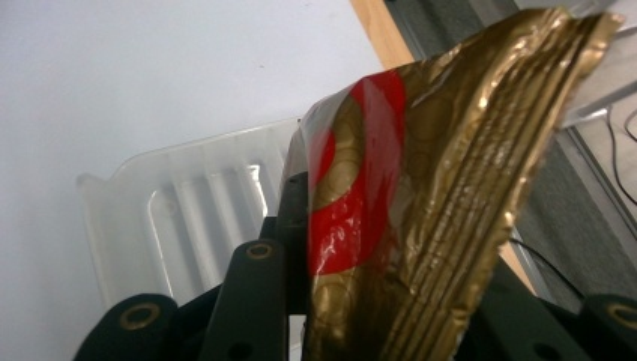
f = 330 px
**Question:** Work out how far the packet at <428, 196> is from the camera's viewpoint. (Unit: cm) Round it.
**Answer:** 6

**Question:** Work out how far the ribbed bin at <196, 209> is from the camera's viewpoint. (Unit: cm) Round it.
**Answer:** 27

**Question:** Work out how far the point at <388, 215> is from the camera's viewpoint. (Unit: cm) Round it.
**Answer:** 6

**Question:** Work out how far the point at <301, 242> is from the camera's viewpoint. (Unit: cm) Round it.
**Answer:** 9

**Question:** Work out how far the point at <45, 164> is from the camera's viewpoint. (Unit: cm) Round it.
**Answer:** 25

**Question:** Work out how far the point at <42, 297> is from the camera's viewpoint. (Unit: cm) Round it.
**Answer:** 23

